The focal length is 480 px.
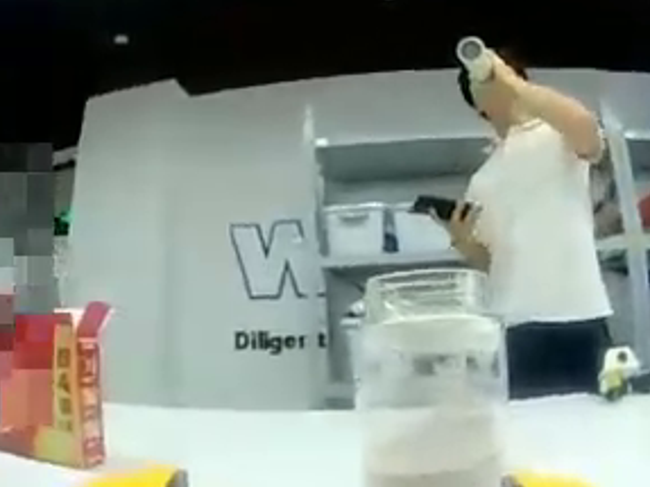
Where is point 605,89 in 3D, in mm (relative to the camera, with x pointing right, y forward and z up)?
(1869, 2697, 1051)

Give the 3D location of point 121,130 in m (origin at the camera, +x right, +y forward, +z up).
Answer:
(-1.359, 2.927, 0.756)

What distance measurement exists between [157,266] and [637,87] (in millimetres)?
3370

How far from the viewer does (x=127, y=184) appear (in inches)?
111.83

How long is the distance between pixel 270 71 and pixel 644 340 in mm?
2629

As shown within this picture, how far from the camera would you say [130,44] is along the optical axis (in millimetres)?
2562

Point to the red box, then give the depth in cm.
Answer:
(30, 379), 44.7 cm

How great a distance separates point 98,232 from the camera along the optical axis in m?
2.794

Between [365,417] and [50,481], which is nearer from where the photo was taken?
[365,417]

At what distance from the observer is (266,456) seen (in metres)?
0.551

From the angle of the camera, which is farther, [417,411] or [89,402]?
[89,402]

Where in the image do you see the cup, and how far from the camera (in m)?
(431,442), 0.189 m

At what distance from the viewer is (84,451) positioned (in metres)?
0.428

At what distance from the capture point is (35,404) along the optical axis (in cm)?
44.1

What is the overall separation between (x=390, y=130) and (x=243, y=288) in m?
1.293

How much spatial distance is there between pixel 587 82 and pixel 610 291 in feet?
4.623

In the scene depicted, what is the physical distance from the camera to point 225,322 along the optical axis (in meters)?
2.751

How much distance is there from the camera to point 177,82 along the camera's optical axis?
9.767 ft

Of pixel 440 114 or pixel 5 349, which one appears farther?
pixel 440 114

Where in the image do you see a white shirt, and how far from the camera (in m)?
(535, 234), 1.115 m
